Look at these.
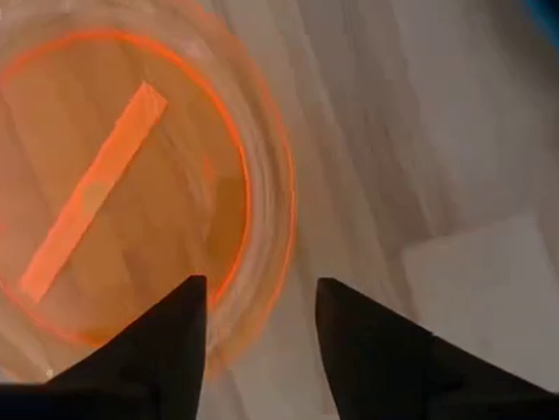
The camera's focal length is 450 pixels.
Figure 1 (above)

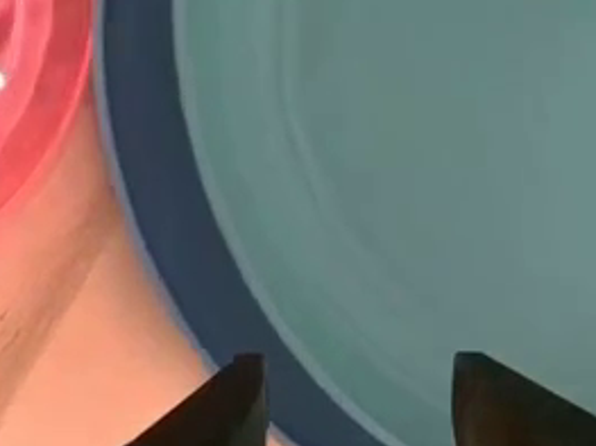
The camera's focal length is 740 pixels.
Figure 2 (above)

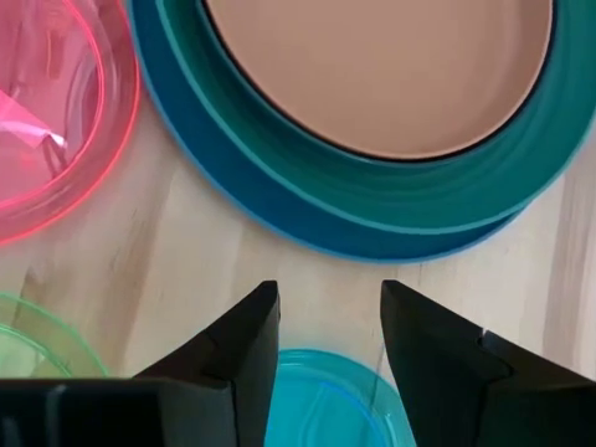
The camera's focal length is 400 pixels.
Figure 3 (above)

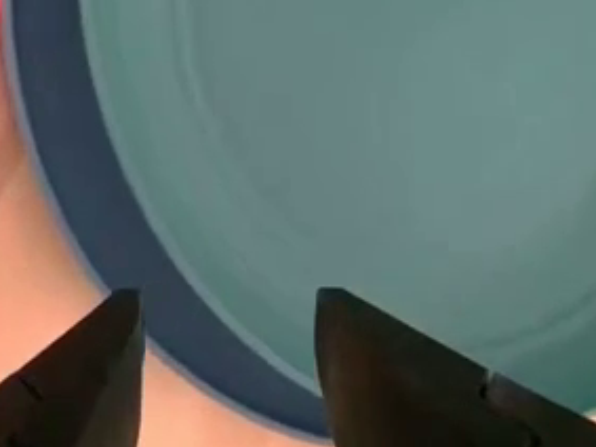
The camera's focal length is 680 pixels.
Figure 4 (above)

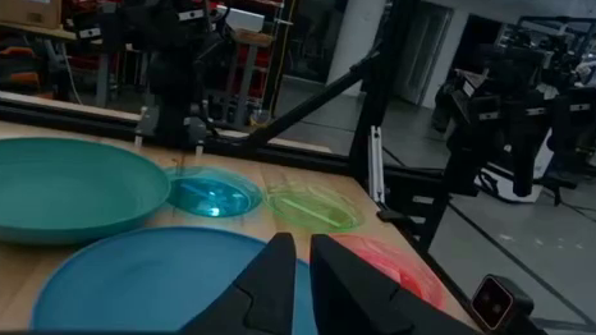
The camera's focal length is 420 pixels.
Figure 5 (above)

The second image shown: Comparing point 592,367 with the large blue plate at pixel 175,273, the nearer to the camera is the large blue plate at pixel 175,273.
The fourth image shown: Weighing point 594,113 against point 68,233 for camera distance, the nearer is point 68,233.
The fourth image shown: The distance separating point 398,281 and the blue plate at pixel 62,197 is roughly 10.9 cm.
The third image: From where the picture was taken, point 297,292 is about 21.4 cm away.
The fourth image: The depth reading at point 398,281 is 22.3 cm.
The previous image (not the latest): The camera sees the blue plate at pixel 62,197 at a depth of 16.8 cm.
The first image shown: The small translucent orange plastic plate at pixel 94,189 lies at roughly 16.6 cm from the camera.
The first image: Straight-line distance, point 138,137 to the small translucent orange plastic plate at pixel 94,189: 2.7 cm.
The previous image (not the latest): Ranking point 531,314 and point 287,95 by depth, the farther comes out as point 531,314.
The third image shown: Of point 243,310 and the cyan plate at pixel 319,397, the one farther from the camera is the cyan plate at pixel 319,397.
